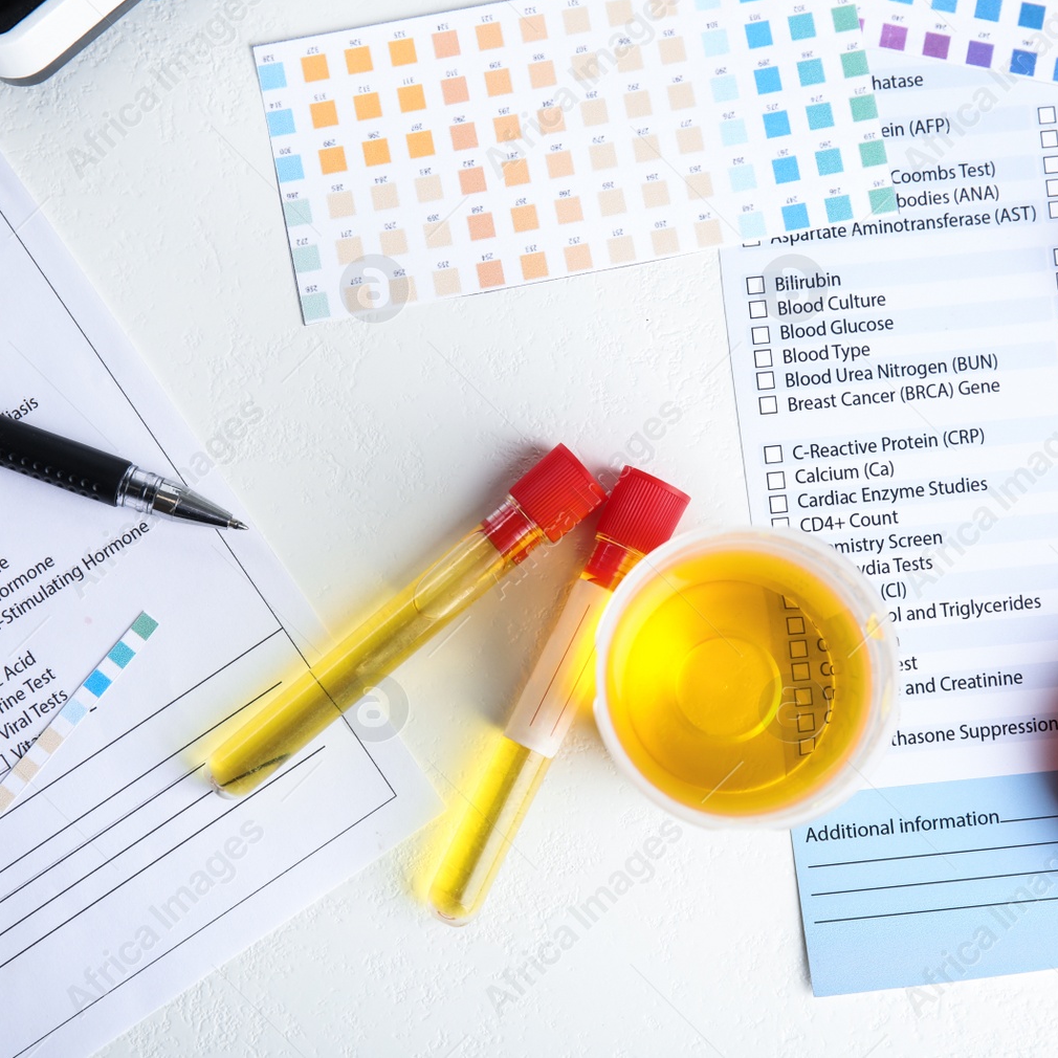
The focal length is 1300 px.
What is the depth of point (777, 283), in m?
0.289
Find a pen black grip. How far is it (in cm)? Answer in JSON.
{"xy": [56, 459], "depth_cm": 27.2}
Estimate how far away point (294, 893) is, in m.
0.279
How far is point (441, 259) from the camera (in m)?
0.285
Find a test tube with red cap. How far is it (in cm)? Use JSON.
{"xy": [550, 697], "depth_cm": 27.9}
